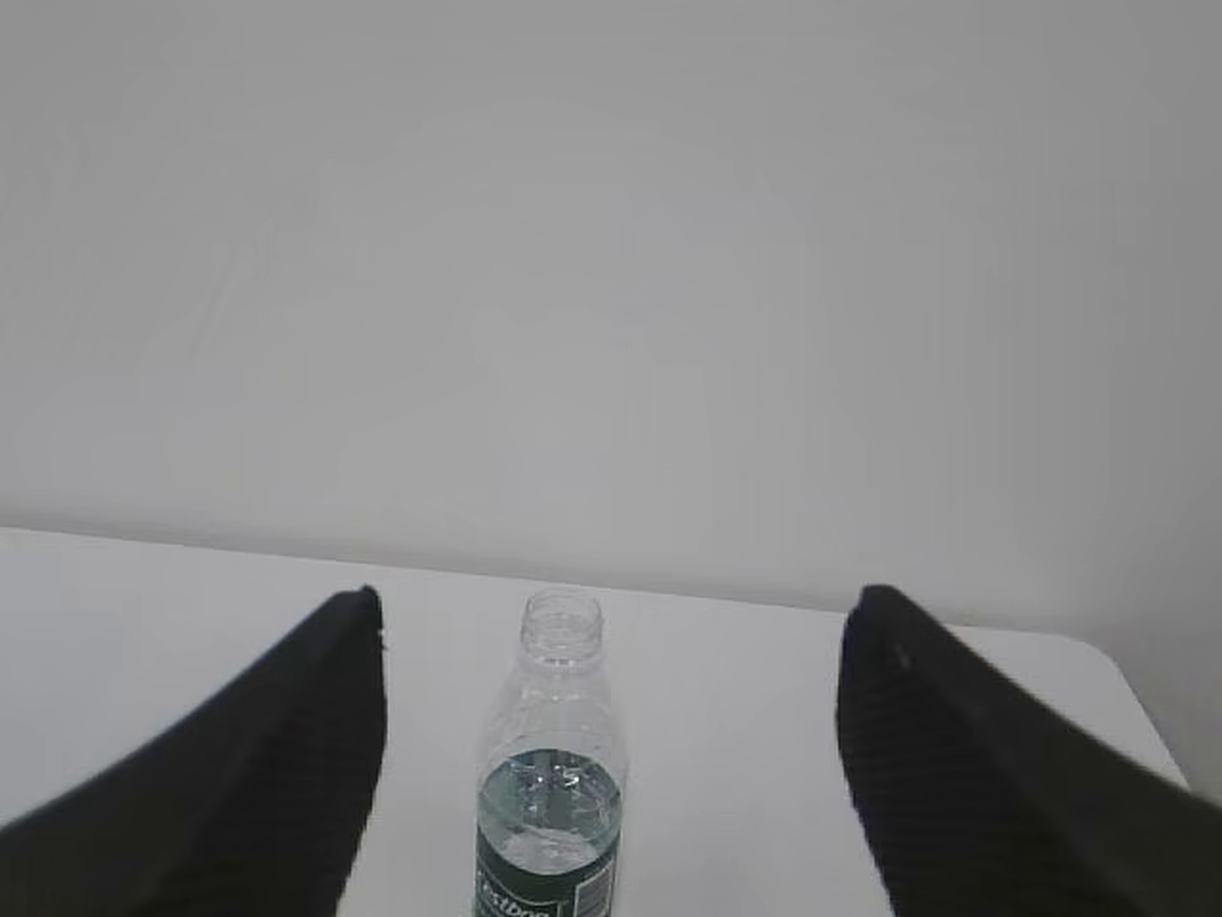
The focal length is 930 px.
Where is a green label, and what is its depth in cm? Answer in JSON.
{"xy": [506, 889], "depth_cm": 34.8}
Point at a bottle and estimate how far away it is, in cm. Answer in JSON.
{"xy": [554, 759], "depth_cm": 33.7}
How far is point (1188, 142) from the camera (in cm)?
50.1
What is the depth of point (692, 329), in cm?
57.4
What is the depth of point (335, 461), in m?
0.640
